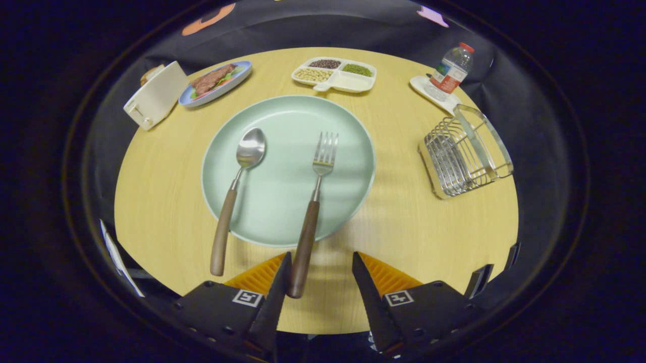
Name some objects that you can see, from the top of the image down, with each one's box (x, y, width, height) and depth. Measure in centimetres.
white divided tray: [291, 56, 86, 37]; 24.5 cm
white tray: [409, 76, 53, 40]; 26.9 cm
light green plate: [201, 95, 175, 152]; 17.5 cm
spoon with wooden handle: [210, 128, 55, 148]; 18.5 cm
fork with wooden handle: [287, 132, 52, 166]; 18.9 cm

